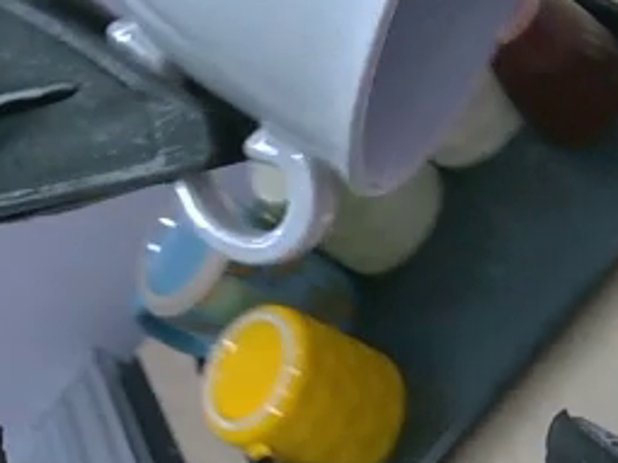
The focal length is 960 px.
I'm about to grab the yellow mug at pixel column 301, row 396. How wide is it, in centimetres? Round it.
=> 8 centimetres
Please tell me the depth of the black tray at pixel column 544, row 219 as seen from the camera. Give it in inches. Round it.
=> 21 inches
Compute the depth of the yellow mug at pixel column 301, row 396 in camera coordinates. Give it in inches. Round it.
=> 20 inches
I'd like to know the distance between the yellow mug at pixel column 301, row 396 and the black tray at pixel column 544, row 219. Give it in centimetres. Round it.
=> 17 centimetres
